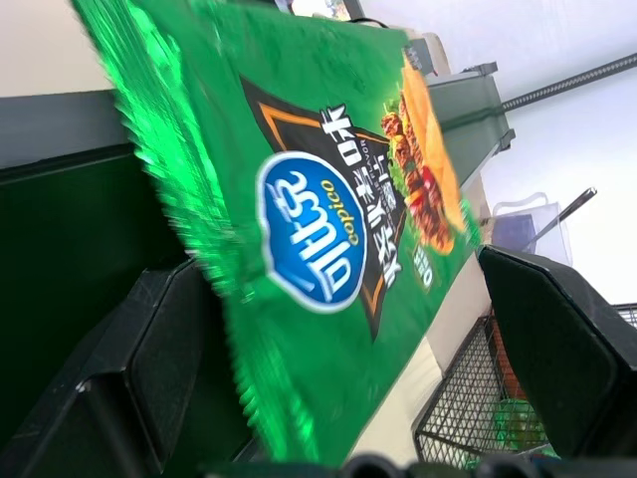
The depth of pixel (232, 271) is 87 millimeters.
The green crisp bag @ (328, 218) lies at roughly 113 millimeters from the camera.
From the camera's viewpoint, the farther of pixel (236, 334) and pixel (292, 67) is pixel (292, 67).
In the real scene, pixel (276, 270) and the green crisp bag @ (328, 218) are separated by 26 millimeters, point to point.
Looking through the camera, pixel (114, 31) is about 78 millimeters away.
